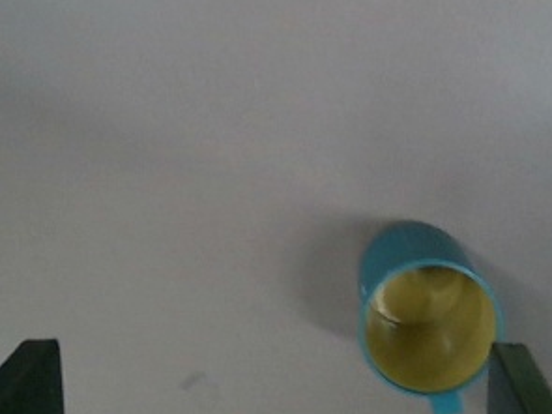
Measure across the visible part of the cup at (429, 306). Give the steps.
True span ~ 8.7 cm
Edge pixels: (381, 375), (466, 256)
Span in pixels = sqrt((466 - 381)**2 + (375 - 256)**2) = 146 px
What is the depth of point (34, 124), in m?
0.507
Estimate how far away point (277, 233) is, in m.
0.509
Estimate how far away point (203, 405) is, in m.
0.523
